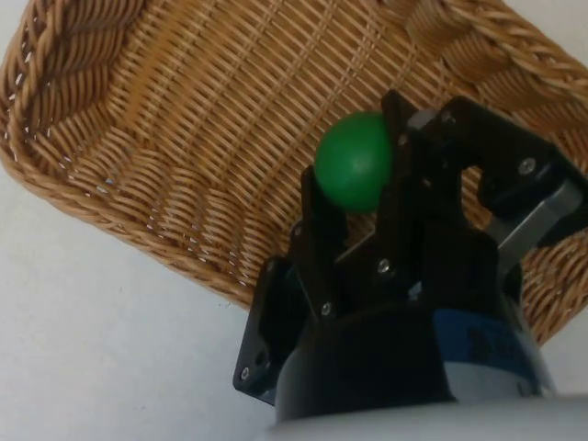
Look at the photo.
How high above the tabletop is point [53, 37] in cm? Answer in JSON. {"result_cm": 6.0}
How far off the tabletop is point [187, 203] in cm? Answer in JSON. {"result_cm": 3.1}
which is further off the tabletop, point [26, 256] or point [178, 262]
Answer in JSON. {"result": "point [178, 262]"}
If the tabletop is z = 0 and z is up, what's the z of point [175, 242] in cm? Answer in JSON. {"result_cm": 5.5}
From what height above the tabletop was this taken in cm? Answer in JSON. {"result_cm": 30.6}
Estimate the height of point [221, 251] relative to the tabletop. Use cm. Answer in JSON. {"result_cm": 4.8}
